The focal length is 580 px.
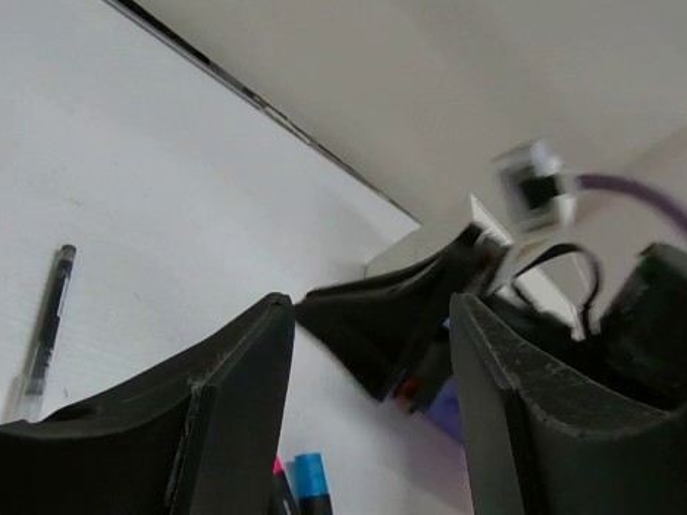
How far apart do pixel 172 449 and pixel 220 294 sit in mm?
435

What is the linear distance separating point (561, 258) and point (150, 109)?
75.5cm

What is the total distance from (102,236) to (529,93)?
62.3cm

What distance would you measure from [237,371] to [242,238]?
0.472 meters

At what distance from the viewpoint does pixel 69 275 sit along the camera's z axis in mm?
392

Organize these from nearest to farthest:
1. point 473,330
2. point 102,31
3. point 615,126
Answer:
point 473,330
point 102,31
point 615,126

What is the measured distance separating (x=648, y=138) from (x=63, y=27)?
2.795 feet

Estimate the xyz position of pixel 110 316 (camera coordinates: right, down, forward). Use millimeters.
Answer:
(-157, 40, 404)

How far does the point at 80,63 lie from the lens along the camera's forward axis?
0.517 meters

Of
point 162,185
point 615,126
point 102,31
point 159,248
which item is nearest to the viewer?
point 159,248

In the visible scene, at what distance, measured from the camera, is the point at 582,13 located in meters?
0.717

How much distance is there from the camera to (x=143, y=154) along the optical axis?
518 mm

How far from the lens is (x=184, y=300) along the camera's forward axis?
1.514 ft

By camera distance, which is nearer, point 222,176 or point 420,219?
point 222,176

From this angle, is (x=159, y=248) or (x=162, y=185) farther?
(x=162, y=185)

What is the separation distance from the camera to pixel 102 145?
19.06 inches

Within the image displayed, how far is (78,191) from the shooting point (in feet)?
1.444

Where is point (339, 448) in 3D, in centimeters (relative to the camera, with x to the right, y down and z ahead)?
(-0.2, 16.6, 50.6)

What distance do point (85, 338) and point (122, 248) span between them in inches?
3.32

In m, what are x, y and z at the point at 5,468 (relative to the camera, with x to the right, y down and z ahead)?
(-0.026, 0.016, 0.047)

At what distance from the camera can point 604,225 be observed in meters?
0.985

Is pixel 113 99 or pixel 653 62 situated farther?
pixel 653 62

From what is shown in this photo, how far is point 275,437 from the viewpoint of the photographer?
0.127 meters
